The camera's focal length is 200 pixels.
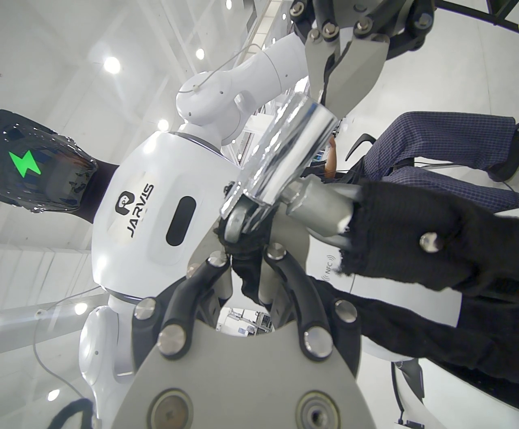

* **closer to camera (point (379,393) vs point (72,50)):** point (379,393)
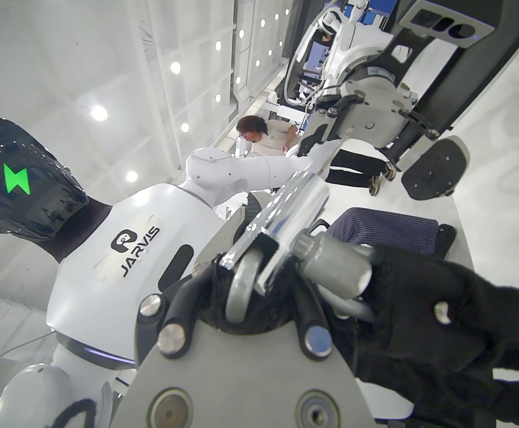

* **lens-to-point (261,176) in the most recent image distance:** 1.6 feet
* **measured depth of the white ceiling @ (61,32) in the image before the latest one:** 7.6 feet
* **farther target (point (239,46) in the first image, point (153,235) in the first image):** point (239,46) in the first image
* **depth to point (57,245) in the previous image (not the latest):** 9.7 feet
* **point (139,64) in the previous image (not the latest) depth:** 11.0 feet
